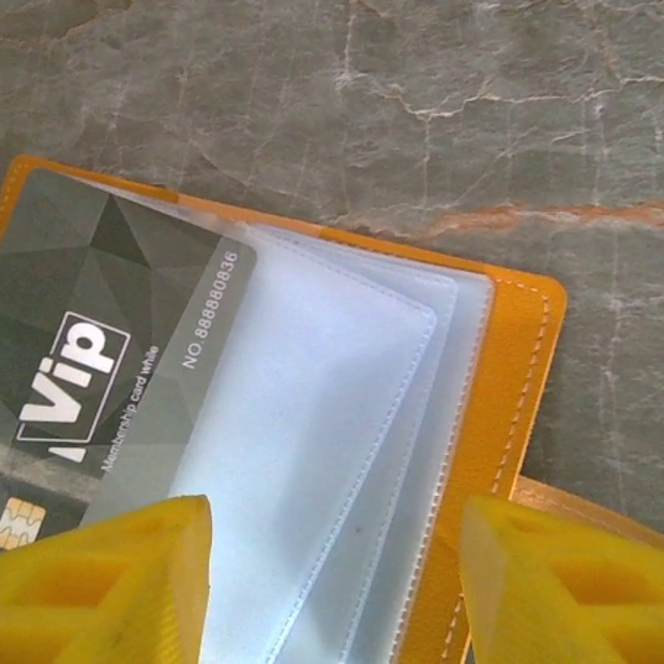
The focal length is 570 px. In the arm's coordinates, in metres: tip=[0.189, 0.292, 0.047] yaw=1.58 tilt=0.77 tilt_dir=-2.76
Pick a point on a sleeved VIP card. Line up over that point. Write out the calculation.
Sleeved VIP card: at (100, 326)
Where the gripper would land: (380, 509)
Offset right in the picture ~ -0.057 m
Offset up in the picture ~ 0.039 m
Picture right, in the arm's axes = (cos(yaw), sin(yaw)) = (cos(1.58), sin(1.58)) = (-0.009, 1.000)
Picture up, in the arm's axes = (-sin(yaw), cos(yaw)) = (-1.000, -0.009)
Move = offset right * picture right + offset up * picture up = -0.057 * (-0.009, 1.000) + 0.039 * (-1.000, -0.009) = (-0.038, -0.057) m
Goal = tip + move = (0.189, 0.292) + (-0.038, -0.057) = (0.151, 0.235) m
Distance to move = sqrt((-0.038)**2 + (-0.057)**2) = 0.069 m
Already lined up (within 0.02 m)? 0.069 >= 0.02, so no
